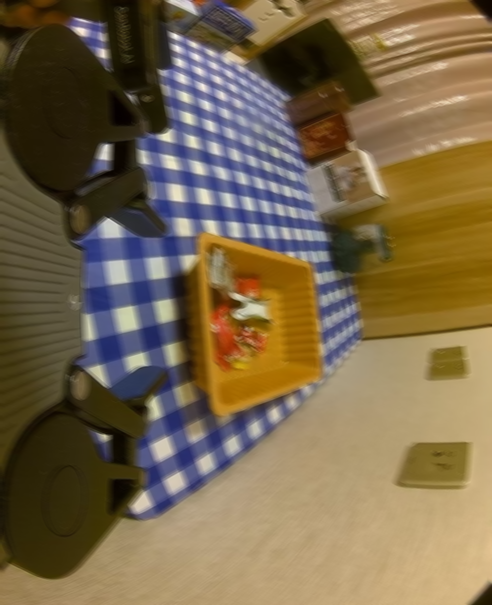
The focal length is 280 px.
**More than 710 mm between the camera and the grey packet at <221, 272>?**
No

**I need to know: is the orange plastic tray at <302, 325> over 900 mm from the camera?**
No

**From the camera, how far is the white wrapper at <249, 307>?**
422 mm

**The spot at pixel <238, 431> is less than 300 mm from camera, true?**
No

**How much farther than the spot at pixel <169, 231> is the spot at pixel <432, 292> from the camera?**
293 mm

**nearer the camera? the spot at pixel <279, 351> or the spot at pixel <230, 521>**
The spot at pixel <230, 521>

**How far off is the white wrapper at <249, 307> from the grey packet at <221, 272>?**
111 mm

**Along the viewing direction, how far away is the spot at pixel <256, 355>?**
458 mm

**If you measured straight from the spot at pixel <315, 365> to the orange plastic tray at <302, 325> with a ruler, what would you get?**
76 mm

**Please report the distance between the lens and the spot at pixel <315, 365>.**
483 mm

